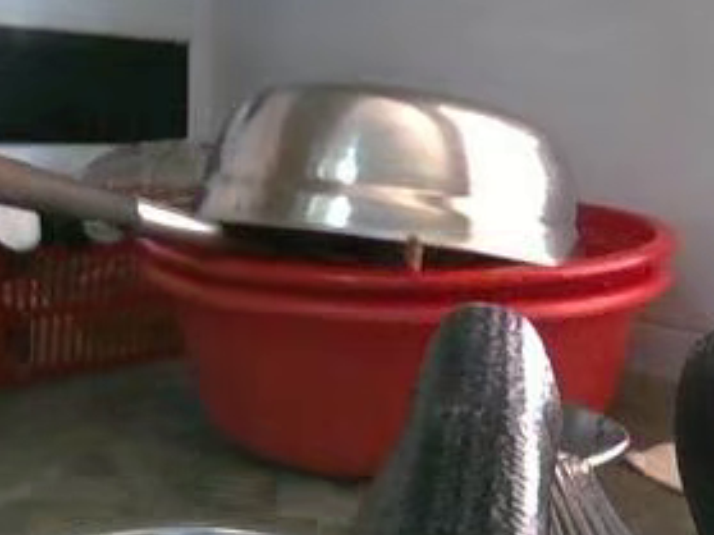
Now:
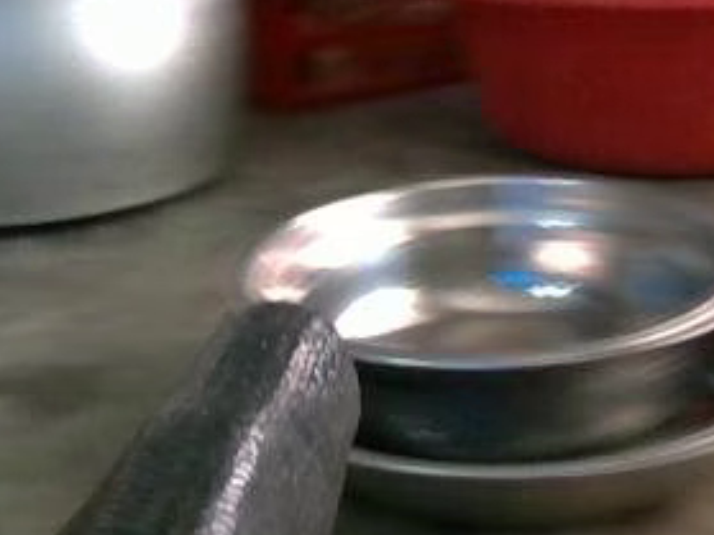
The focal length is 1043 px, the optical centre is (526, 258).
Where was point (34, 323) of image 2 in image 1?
out of view
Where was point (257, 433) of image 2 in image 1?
out of view
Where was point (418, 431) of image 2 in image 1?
out of view
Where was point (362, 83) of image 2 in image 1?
[79, 355]
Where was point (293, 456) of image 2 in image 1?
on the gripper
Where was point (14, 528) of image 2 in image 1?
out of view
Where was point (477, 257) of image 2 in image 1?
out of view
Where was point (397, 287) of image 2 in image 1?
out of view
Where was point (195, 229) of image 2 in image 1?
out of view
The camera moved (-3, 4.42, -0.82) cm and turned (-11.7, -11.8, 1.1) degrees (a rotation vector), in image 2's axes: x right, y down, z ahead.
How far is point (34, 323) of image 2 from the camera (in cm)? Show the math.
Same point in image 1: out of view, so can't triangulate
Depth ≈ 36.4 cm
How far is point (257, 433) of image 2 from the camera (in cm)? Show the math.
Same point in image 1: out of view, so can't triangulate
Depth ≈ 7.3 cm
